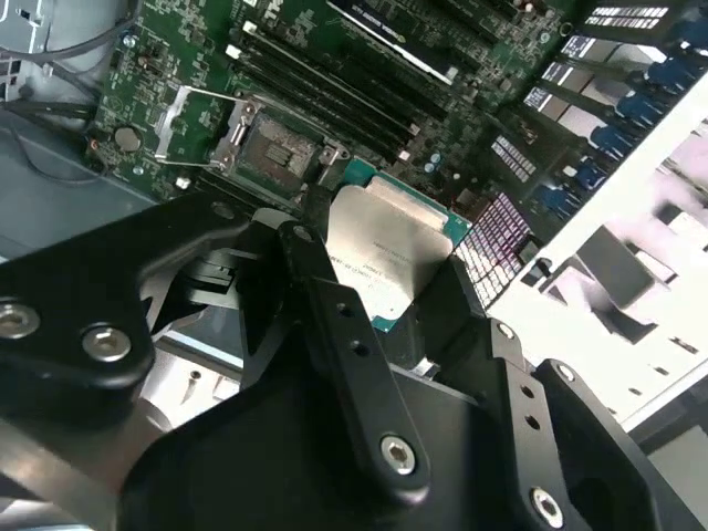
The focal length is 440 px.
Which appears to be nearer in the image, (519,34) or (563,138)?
(563,138)

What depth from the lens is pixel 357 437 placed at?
0.061 meters

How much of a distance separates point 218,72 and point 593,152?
0.271 metres

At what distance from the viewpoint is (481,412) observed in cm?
8.9

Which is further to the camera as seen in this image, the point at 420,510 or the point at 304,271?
the point at 304,271

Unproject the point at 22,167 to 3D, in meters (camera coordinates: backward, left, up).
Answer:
(-0.332, 0.253, 0.073)

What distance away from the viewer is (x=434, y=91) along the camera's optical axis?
1.123 ft

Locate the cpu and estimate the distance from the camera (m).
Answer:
(388, 248), 0.143 m

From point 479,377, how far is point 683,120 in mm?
188

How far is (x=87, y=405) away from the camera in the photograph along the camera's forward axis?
0.058 metres

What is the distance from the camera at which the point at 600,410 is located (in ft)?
0.329

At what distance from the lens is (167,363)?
0.471 metres

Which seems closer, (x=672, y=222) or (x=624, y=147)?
(x=624, y=147)

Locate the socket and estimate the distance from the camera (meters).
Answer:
(271, 154), 0.367 meters

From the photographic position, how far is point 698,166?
0.378 metres

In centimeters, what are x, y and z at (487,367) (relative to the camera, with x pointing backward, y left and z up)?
(-10.2, -3.1, -2.4)

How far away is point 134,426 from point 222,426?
12mm

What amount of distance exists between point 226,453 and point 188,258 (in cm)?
4.5

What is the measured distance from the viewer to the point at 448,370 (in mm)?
119
